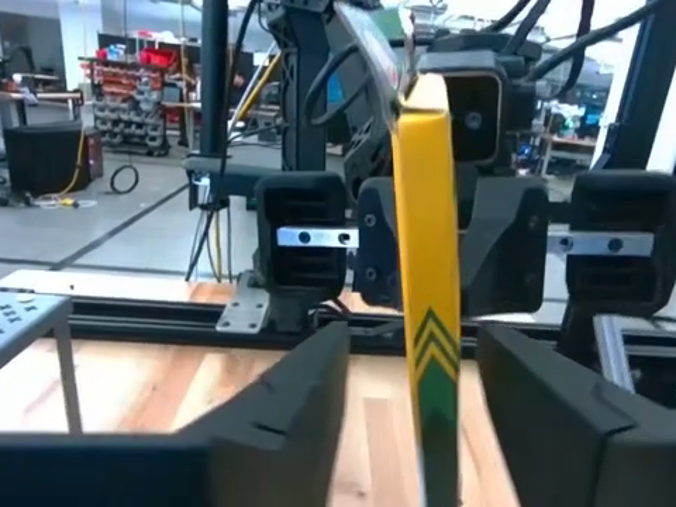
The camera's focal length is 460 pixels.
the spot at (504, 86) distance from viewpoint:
0.194 m
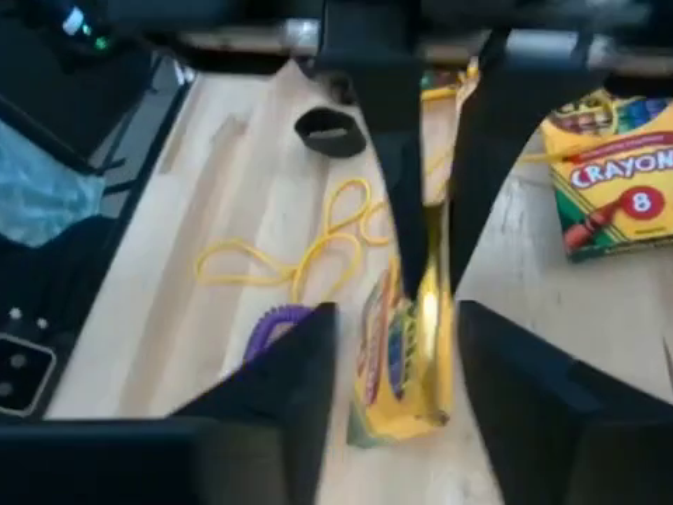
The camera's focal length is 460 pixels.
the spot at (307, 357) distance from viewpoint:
0.076 m
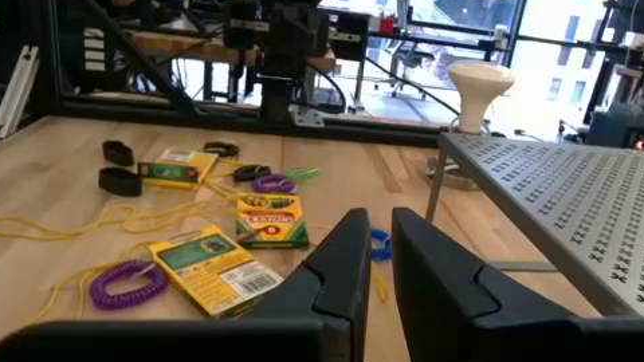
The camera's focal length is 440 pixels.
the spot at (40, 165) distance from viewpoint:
0.544 m
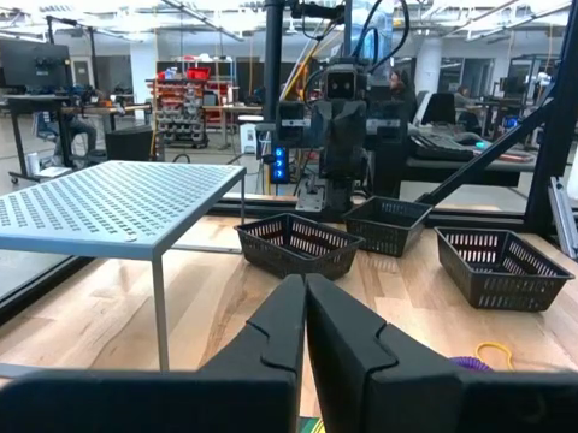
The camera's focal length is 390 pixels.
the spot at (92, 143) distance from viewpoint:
3.691 m
